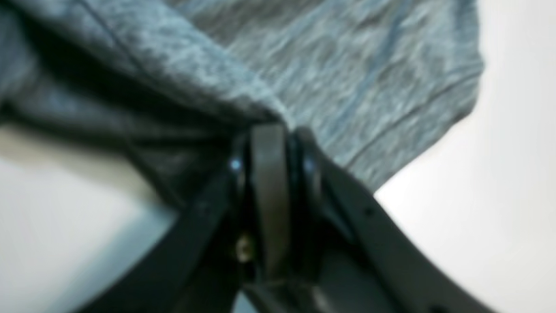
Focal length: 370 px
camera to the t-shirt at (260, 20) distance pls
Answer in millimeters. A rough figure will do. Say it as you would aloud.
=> one hundred seventy-eight millimetres
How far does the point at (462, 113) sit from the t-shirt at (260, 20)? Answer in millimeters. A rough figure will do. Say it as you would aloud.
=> one hundred thirteen millimetres
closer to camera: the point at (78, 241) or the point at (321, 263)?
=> the point at (321, 263)
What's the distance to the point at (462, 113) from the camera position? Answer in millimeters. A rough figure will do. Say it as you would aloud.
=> one hundred ninety-four millimetres
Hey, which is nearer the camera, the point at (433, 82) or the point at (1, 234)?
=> the point at (1, 234)
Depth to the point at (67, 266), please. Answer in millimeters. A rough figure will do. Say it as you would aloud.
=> one hundred thirty-seven millimetres
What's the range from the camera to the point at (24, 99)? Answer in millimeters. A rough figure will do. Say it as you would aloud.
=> one hundred thirty-four millimetres
